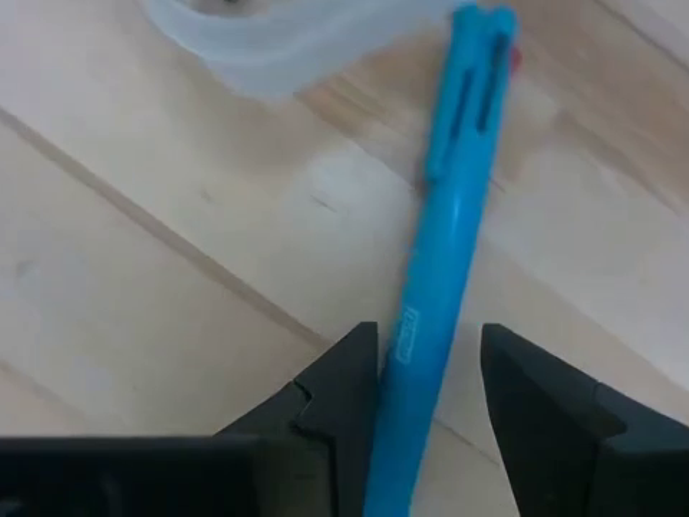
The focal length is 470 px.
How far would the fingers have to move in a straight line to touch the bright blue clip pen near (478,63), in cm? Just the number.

6.8

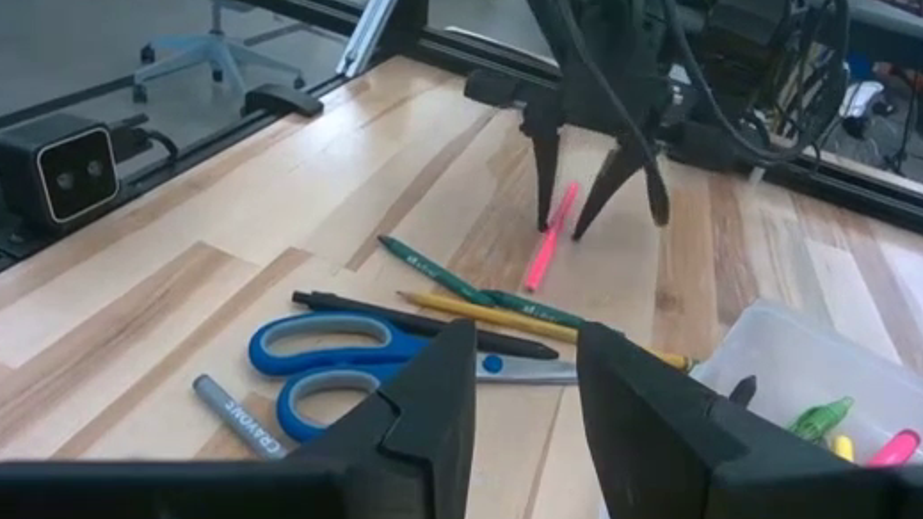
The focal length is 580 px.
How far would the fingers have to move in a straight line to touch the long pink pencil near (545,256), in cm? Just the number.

29.3

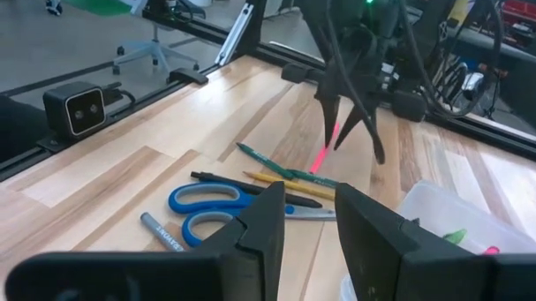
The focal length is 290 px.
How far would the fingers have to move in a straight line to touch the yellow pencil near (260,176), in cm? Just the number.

22.7

